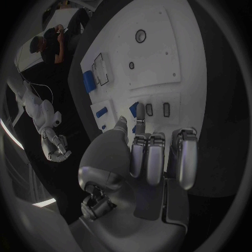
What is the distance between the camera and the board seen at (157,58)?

9.4 cm

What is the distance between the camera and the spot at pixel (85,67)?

22.7 cm

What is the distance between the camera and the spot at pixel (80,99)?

40.8 cm

